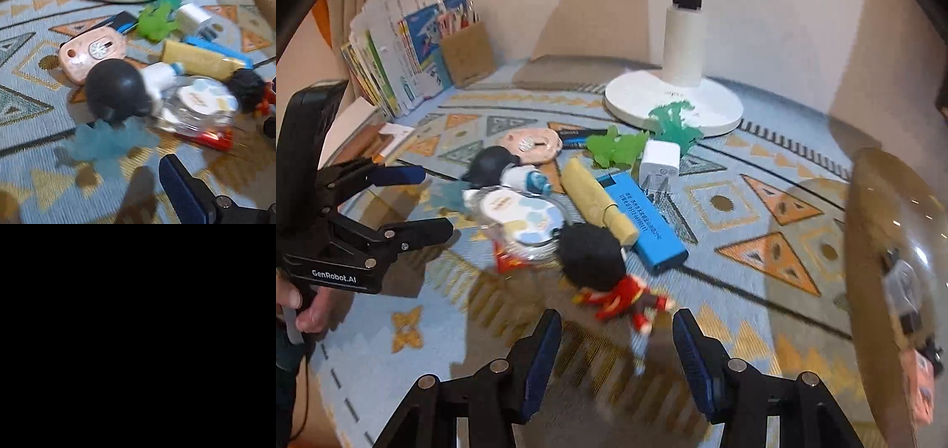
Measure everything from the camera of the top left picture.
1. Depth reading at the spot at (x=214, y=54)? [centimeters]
17.7
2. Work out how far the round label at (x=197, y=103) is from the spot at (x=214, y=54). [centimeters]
7.0
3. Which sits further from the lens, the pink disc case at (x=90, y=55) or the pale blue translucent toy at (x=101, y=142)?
pink disc case
